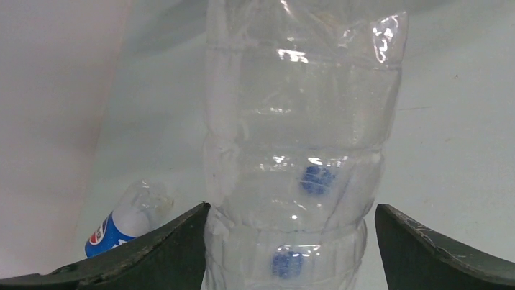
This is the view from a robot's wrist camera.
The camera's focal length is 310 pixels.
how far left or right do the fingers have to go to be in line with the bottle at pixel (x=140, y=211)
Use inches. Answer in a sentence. To line the gripper up with the bottle at pixel (x=140, y=211), it needs to move 8.5 inches left.
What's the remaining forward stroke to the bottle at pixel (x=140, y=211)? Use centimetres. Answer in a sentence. The fingertips would draw level with the bottle at pixel (x=140, y=211) after a forward move of 15.3 centimetres.
